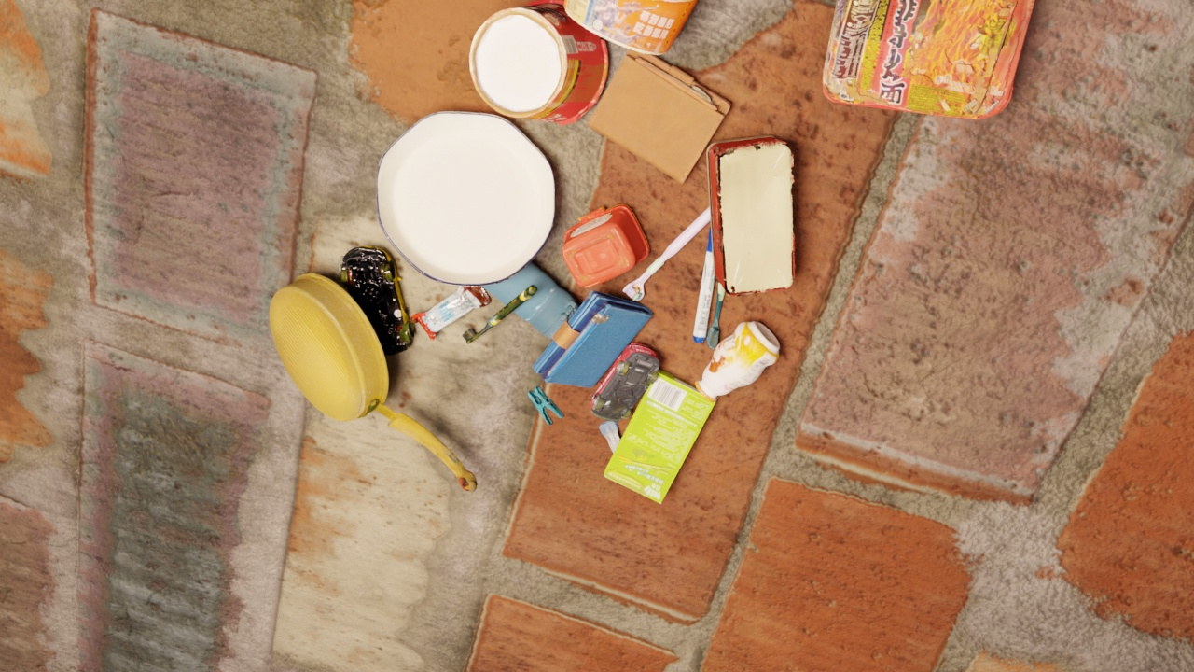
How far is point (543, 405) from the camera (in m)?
1.128
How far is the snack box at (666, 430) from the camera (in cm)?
109.7
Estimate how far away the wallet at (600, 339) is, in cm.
105.1
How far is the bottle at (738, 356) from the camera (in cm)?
103.7
